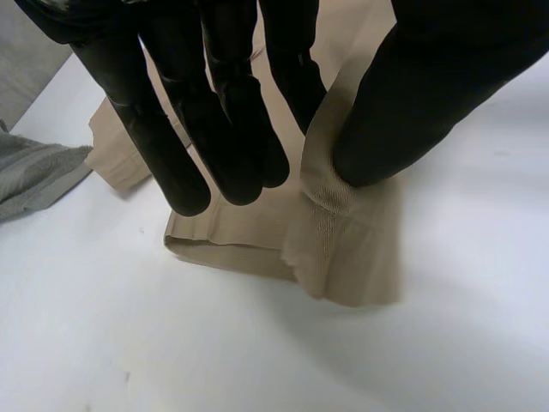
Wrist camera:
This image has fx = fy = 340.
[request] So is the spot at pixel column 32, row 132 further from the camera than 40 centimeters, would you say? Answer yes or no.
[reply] Yes
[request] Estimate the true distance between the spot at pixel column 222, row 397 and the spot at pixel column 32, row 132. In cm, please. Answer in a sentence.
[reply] My estimate is 57.9 centimeters.
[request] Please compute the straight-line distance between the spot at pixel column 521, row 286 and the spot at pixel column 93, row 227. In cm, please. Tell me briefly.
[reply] Just about 36.4 centimeters.
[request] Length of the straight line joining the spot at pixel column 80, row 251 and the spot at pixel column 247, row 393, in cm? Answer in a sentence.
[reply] My estimate is 23.4 centimeters.
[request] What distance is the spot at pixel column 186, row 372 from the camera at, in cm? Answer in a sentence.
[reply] The depth is 23.2 centimeters.
